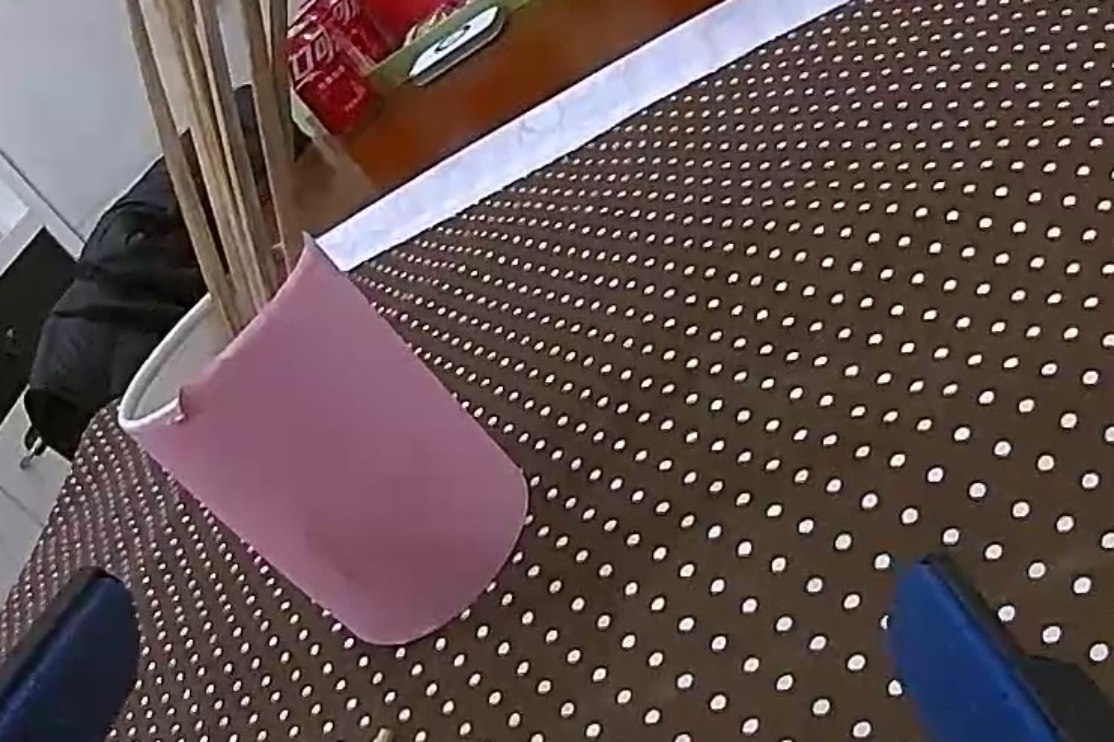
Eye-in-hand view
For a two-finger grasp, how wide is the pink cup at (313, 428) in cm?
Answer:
7.5 cm
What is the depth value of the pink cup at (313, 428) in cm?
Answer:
24.7 cm
